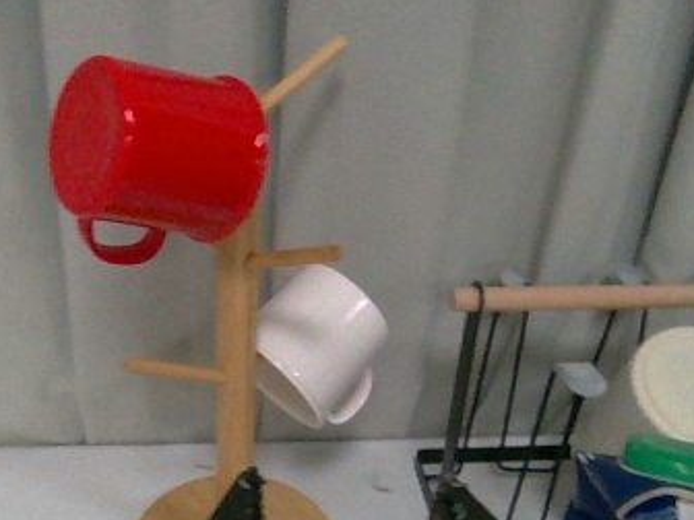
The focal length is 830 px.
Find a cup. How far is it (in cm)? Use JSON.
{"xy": [323, 333], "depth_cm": 44.0}
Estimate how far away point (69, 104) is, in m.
0.334
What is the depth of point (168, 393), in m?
0.554
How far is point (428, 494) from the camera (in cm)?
54.3
